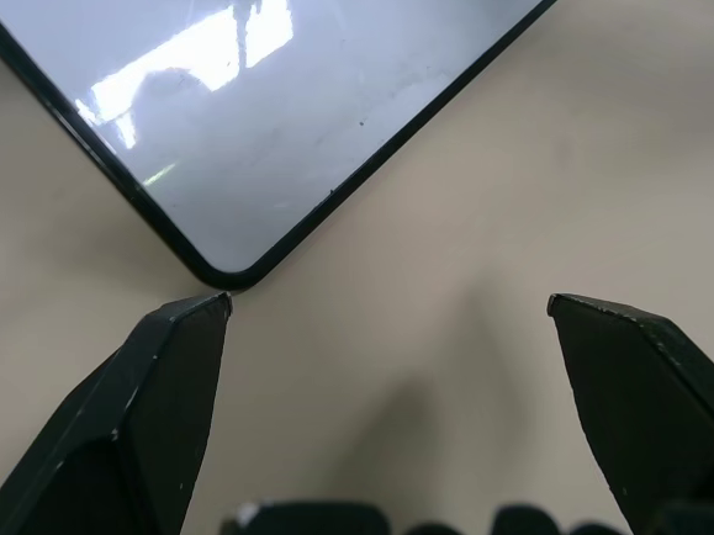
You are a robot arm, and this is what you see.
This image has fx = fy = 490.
Of the surface at (497, 21) and the surface at (197, 171), is the latter farther from the camera? Answer: No
So how far away from us is the surface at (402, 358) in this picture? Report lengths in cm. Answer: About 13 cm
How far away from the viewer does the surface at (65, 15) sit? Report lengths in cm. Answer: About 10 cm
What's the depth of the surface at (487, 439) in this frame? Report lengths in cm. Answer: About 12 cm
the camera and the surface at (96, 1) more than 5 cm apart? Answer: Yes
